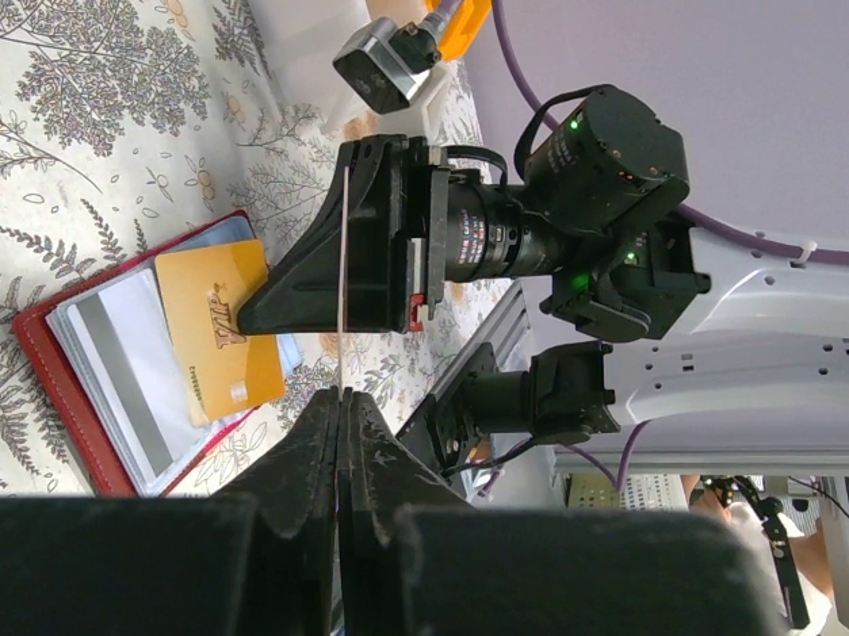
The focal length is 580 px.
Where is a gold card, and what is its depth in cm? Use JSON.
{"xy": [210, 278], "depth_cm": 29.0}
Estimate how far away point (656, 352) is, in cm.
49.9
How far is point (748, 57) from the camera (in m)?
0.649
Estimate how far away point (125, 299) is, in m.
0.259
